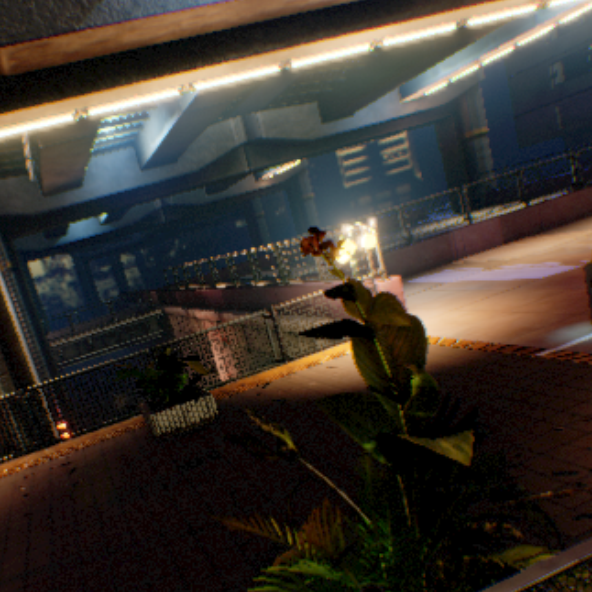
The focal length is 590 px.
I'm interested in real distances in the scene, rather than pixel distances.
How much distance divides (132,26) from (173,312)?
22479 millimetres

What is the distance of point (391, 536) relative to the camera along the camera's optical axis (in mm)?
2994

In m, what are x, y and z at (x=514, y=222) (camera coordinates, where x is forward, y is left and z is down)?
(21.22, -6.96, -2.21)

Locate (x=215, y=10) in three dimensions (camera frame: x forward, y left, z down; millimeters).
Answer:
(11776, 1630, -5283)

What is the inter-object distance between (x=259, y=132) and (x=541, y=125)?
25975 millimetres

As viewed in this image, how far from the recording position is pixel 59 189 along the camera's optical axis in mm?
30049

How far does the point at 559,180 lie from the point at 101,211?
25774mm

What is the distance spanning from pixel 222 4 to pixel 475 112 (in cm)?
3308

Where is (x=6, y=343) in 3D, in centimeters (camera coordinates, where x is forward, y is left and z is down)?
(1119, 592, 97)

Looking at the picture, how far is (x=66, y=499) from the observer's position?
723 centimetres

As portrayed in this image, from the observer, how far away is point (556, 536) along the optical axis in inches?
120

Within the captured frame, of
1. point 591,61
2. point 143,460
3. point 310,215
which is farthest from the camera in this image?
point 310,215

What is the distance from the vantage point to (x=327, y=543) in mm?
3197

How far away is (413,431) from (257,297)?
16.8m

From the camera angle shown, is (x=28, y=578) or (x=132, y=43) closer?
(x=28, y=578)

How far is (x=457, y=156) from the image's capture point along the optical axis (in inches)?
1669

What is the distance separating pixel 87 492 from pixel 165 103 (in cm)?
2010

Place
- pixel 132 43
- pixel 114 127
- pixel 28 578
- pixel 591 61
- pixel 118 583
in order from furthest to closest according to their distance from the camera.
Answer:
pixel 591 61, pixel 114 127, pixel 132 43, pixel 28 578, pixel 118 583

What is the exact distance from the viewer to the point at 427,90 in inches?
1486

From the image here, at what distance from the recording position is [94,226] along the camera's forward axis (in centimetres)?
5607

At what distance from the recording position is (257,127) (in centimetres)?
3518

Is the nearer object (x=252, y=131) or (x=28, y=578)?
(x=28, y=578)

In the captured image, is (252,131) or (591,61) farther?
(591,61)
